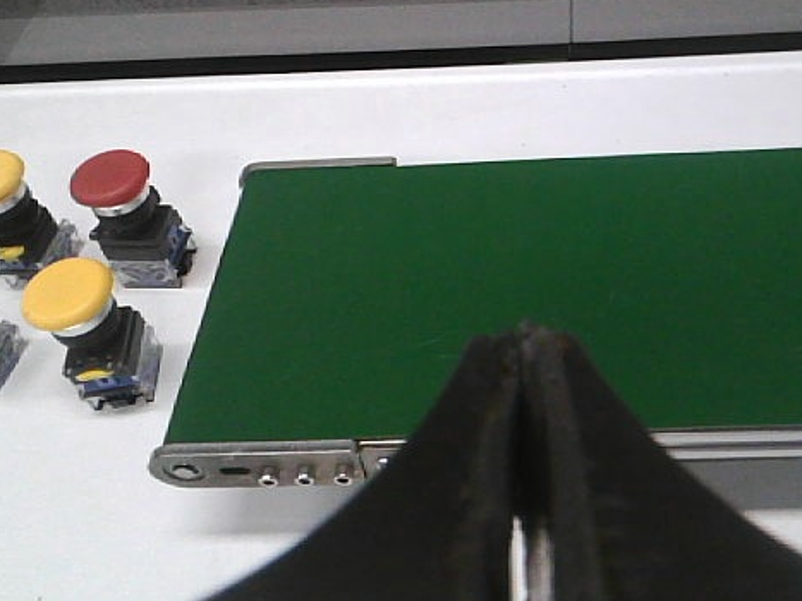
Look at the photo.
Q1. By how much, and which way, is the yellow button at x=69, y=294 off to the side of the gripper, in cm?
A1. 18.9 to the left

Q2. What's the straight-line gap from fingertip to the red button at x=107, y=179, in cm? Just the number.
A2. 36.4

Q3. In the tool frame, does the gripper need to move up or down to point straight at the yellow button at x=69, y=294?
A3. down

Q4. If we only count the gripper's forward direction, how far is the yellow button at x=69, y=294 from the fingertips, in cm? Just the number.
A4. 23.6

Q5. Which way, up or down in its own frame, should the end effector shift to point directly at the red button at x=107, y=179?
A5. down

